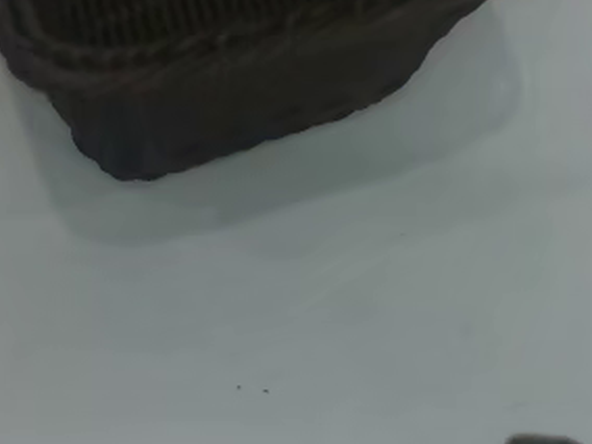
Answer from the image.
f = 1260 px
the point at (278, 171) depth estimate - 50.2 cm
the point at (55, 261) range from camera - 47.9 cm
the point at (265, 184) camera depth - 49.8 cm
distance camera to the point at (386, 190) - 49.8 cm
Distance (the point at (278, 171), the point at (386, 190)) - 4.4 cm
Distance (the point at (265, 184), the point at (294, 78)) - 6.6 cm
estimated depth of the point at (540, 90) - 52.6 cm
